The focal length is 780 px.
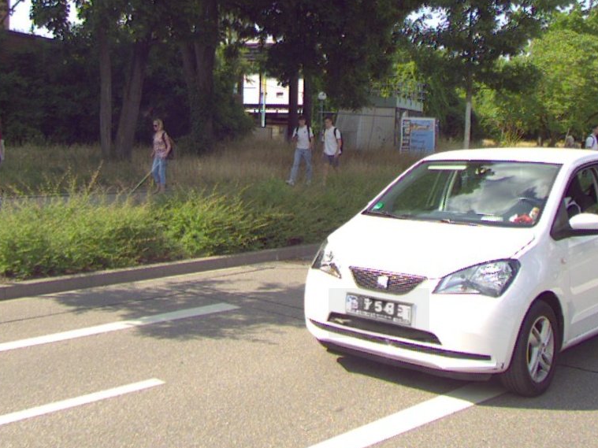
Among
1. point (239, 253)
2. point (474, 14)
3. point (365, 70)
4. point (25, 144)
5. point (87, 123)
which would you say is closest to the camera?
point (239, 253)

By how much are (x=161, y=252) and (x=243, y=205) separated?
156cm

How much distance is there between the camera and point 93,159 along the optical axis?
66.4ft

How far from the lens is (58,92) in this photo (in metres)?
29.5

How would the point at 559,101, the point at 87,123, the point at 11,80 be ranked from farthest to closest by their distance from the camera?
the point at 559,101, the point at 87,123, the point at 11,80

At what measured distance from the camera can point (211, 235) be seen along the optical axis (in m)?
9.88

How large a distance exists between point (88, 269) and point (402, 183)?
3901 mm

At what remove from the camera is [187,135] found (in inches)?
1028

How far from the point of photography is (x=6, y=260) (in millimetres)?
8067

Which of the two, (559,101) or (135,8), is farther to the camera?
(559,101)

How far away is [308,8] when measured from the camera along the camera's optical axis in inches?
807

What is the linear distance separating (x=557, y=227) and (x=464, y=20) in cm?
1066

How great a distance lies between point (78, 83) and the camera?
30160mm

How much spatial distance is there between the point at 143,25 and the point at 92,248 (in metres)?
9.16

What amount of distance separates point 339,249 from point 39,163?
51.8 ft

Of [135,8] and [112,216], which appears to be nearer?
[112,216]

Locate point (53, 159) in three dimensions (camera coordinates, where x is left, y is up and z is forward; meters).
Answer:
(6.64, 1.65, 20.46)

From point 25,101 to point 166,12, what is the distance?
12161 mm

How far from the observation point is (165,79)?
29.5m

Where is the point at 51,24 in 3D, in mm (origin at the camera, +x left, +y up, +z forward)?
(6234, 4827, 18796)

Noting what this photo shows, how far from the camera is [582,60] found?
49.9 metres

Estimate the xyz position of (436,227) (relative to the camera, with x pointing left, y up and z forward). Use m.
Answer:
(-0.90, -0.01, 5.40)

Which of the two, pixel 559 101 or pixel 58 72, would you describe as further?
pixel 559 101
